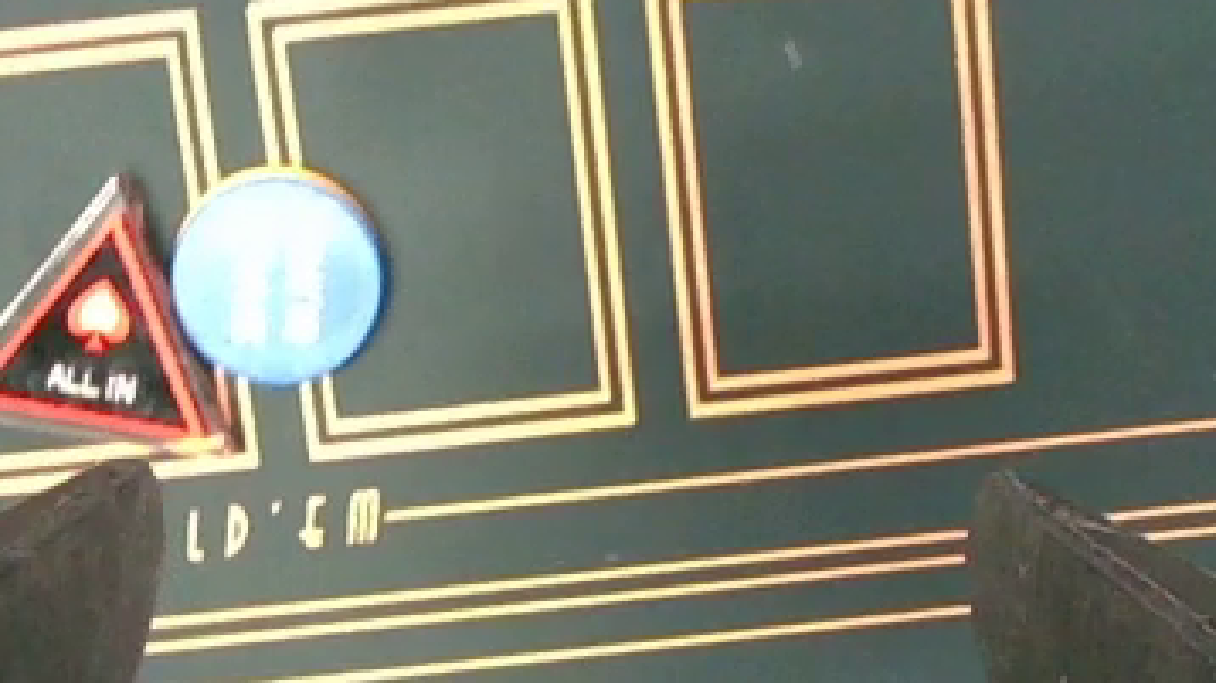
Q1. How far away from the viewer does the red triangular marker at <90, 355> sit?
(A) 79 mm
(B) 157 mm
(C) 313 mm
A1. C

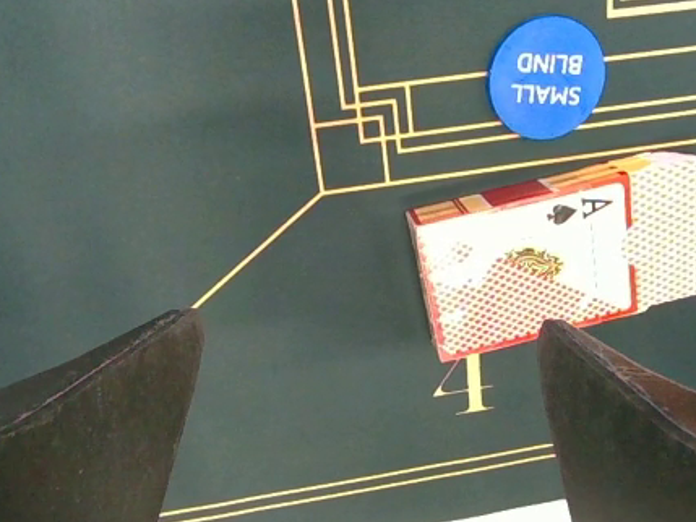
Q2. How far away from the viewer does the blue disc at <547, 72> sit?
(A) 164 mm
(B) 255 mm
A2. B

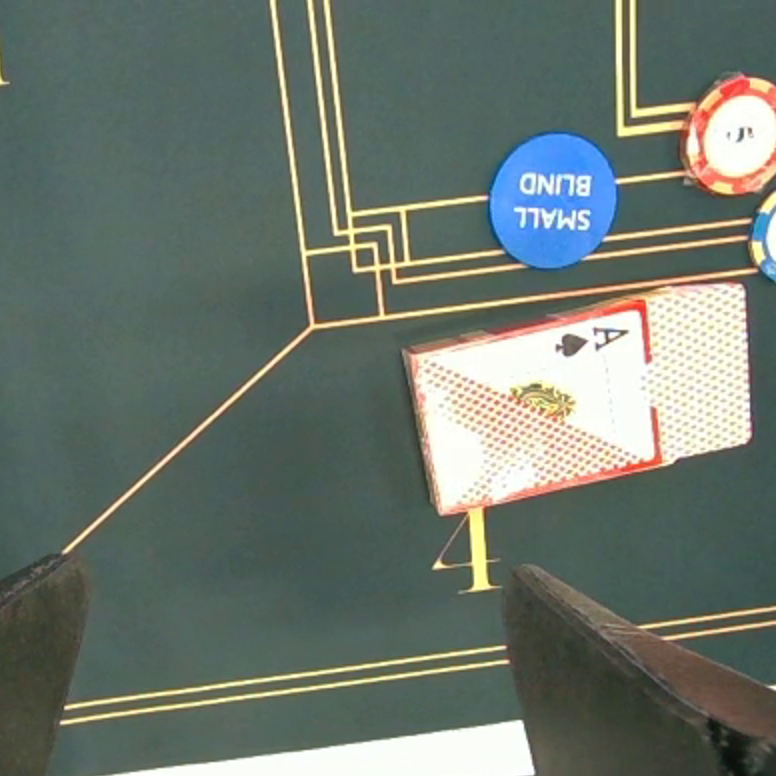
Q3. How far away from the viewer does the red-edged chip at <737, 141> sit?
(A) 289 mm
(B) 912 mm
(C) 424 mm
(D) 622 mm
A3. A

